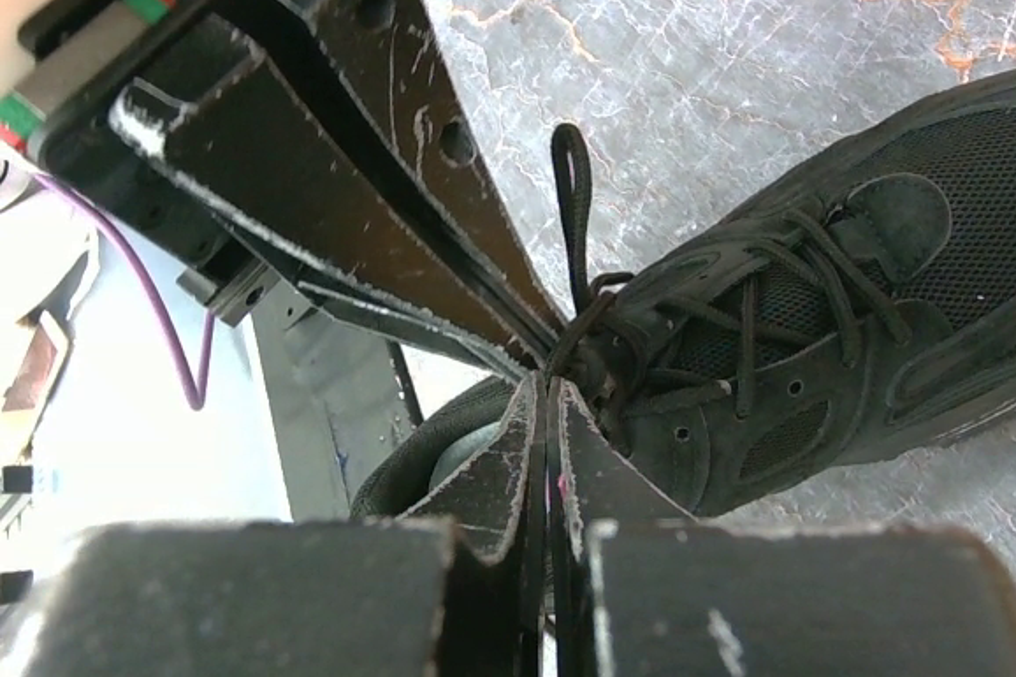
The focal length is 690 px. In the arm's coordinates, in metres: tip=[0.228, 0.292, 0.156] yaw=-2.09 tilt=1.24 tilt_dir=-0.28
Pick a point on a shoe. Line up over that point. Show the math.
Shoe: pixel (923, 278)
Where the gripper would land: (632, 416)
Error right in the picture ≈ 0.069 m
Error up in the picture ≈ 0.033 m
Picture right, in the arm's axes = (cos(yaw), sin(yaw)) = (cos(-2.09), sin(-2.09)) = (-0.496, -0.868)
Picture up, in the arm's axes = (-sin(yaw), cos(yaw)) = (0.868, -0.496)
Move = error right × picture right + error up × picture up = 0.069 × (-0.496, -0.868) + 0.033 × (0.868, -0.496) = (-0.006, -0.076) m
New position = tip + move = (0.228, 0.292) + (-0.006, -0.076) = (0.222, 0.216) m
Length of the move = √((-0.006)² + (-0.076)²) = 0.076 m
Lined up before moving (within 0.02 m)? 0.076 ≥ 0.02, so no
